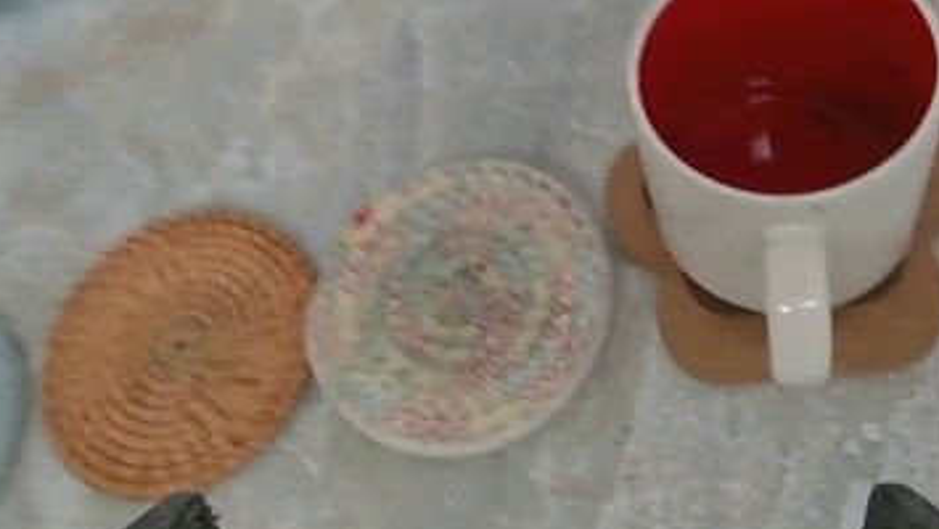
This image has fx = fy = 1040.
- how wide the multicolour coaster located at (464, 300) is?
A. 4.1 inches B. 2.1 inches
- A
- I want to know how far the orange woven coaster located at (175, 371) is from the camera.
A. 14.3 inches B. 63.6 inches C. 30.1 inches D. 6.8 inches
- A
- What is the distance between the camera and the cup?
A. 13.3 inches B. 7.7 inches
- A
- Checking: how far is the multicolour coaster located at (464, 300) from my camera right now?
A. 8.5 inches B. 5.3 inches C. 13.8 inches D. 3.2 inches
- C
